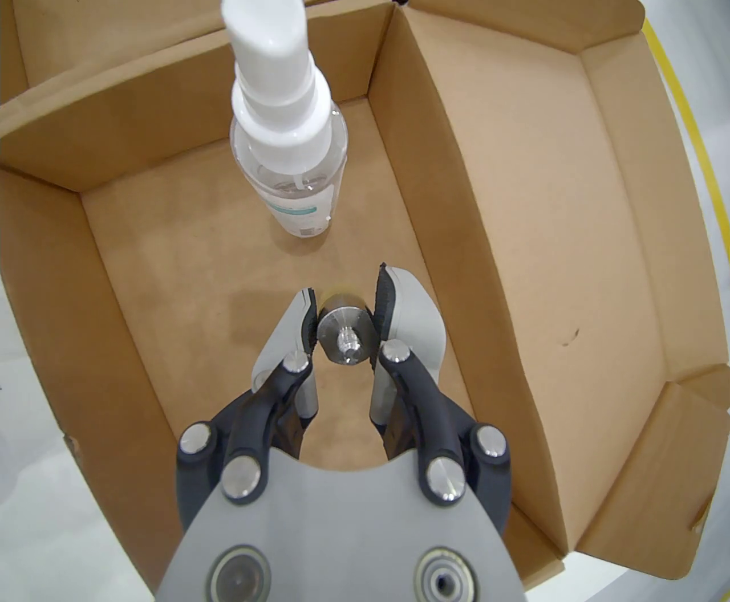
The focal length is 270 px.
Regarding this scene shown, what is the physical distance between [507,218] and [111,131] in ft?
0.691

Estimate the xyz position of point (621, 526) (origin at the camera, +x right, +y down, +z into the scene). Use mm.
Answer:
(163, 144, 144)

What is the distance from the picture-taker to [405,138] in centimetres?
16.0

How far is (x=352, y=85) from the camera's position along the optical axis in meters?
0.168

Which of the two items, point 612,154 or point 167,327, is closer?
point 167,327

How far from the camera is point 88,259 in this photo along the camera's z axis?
159 millimetres

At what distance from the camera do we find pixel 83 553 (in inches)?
7.03

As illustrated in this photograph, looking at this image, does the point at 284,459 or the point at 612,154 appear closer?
the point at 284,459

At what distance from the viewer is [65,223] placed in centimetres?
15.0

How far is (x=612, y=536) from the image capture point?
141 mm

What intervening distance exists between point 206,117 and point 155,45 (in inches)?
1.64

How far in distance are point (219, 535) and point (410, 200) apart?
183 mm

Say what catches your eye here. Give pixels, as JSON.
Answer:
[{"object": "clear spray bottle", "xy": [284, 143]}, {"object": "small metal cylinder", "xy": [343, 336]}]

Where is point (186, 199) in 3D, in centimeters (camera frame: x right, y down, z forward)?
(-11.1, -6.0, 17.5)

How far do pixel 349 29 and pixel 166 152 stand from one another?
0.424 ft

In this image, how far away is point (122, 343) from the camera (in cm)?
16.4

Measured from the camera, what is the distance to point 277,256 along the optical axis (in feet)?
0.602
